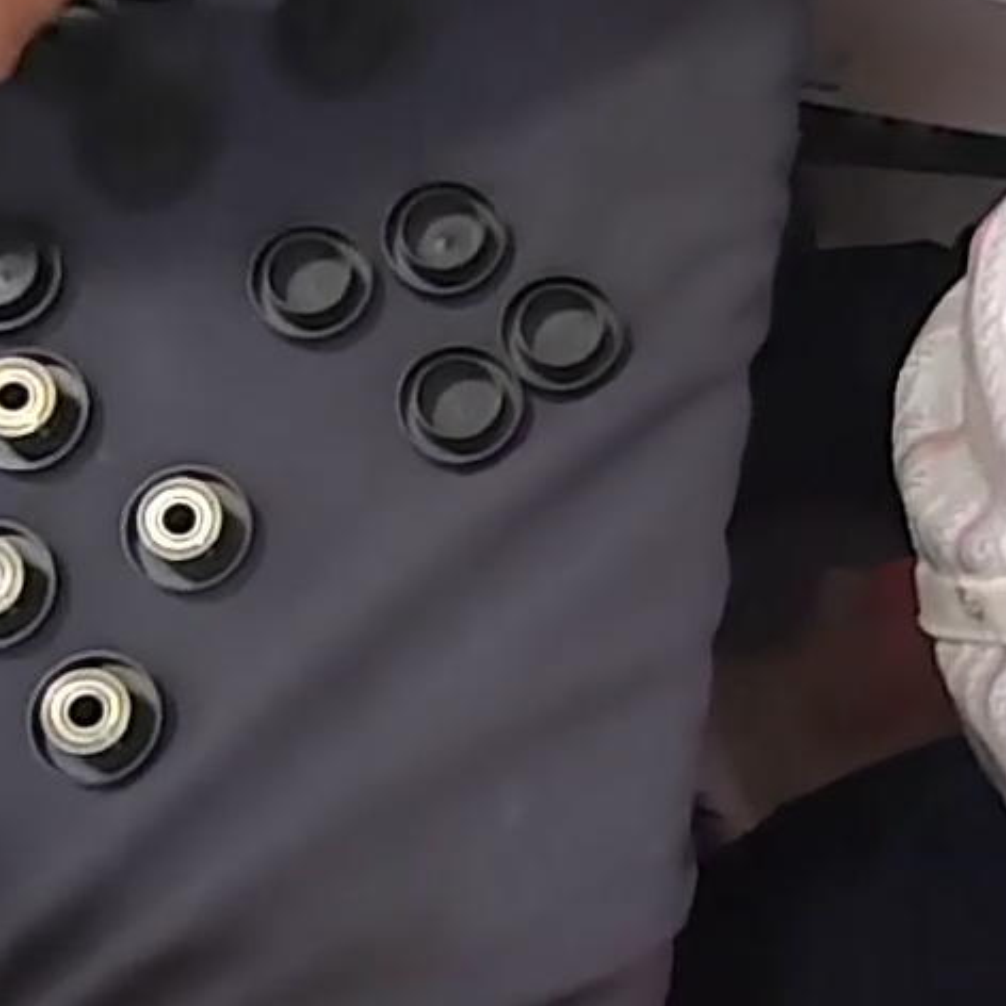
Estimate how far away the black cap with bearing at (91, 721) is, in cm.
33.0
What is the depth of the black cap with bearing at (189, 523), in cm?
34.0
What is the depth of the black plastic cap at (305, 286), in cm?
35.5
